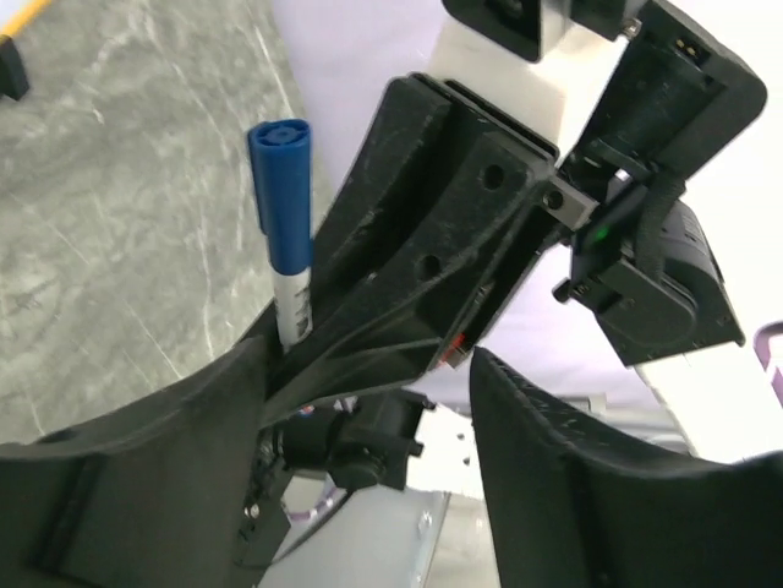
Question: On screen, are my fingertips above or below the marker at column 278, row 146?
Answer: below

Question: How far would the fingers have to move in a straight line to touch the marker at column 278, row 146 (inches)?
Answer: around 3.0 inches

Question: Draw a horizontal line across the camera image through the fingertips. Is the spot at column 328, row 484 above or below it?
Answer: below

